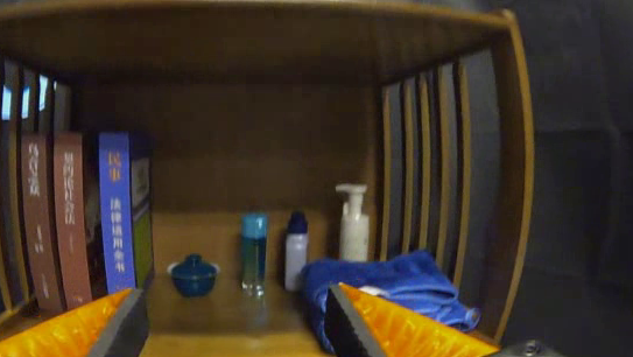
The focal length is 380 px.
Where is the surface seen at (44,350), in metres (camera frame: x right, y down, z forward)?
(-0.072, 0.061, 0.078)

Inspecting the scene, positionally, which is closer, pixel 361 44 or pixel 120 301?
pixel 120 301

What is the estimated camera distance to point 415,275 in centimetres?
43.4

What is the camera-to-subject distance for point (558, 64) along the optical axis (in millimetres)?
745

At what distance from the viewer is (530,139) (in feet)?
1.085

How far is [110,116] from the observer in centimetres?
55.1

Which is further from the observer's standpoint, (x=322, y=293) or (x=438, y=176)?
(x=438, y=176)

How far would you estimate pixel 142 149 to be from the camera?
49.4 cm

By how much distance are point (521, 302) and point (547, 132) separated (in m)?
0.489

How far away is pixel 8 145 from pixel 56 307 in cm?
24.6

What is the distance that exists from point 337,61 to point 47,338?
1.517 ft

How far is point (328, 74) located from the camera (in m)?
0.555

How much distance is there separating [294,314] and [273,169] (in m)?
0.274

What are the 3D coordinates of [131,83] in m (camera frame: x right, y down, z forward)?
(-0.298, -0.175, 0.549)

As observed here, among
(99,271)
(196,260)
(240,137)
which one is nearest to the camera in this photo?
(99,271)

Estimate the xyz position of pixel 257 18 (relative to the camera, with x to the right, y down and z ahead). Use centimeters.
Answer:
(-4.6, -15.4, 29.2)

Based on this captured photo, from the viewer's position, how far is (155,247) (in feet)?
1.914

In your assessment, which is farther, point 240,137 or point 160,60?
point 240,137

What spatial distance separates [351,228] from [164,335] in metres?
0.315

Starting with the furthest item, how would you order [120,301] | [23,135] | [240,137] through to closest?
[240,137], [23,135], [120,301]

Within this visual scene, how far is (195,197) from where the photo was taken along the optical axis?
0.597 meters

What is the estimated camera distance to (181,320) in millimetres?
434

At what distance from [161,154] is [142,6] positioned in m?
0.373
